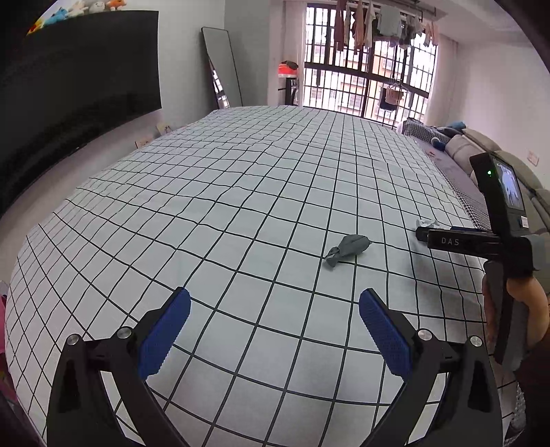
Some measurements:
Prompt: I'd like the distance from the camera to the twisted dark grey scrap near (347, 248).
Response: 21.4 centimetres.

Prompt: Could you work out the distance between point (416, 287) and the twisted dark grey scrap near (347, 248)?
Response: The distance is about 9.6 centimetres.

Prompt: Find the real distance, not the image one, between point (312, 99) and point (344, 89).
Response: Straight line: 61.5 centimetres.

Prompt: Is point (423, 333) nearer the camera than point (344, 89) is?
Response: yes

